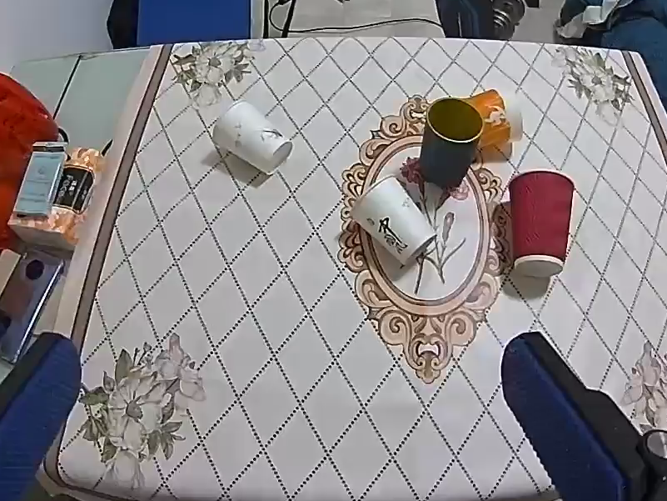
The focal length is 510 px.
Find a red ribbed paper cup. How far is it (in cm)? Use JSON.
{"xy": [539, 224], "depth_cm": 53.4}
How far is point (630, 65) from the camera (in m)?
0.755
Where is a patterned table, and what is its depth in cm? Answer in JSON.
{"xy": [287, 370], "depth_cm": 53.3}
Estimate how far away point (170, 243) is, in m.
0.635
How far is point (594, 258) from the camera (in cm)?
56.8
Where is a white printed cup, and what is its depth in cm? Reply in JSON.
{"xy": [393, 220], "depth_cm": 56.3}
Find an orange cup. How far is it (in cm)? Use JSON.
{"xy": [495, 117], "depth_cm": 62.5}
